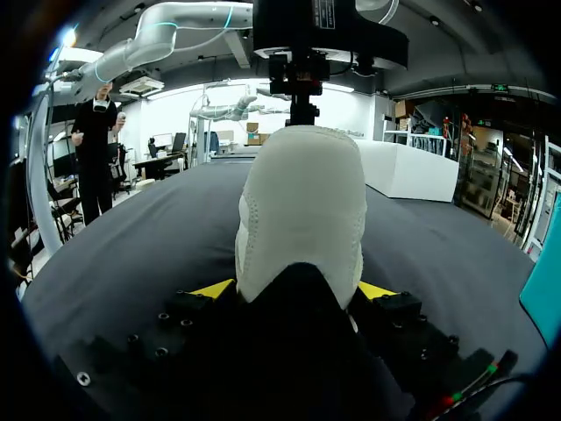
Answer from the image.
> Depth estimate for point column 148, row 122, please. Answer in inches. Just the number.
143.6
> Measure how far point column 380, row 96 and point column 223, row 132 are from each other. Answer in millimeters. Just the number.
4409
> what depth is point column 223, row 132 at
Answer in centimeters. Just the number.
421.8
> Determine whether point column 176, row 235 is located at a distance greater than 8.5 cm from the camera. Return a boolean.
True
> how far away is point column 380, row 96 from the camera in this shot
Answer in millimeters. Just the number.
3872
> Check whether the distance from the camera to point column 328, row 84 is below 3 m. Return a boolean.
False
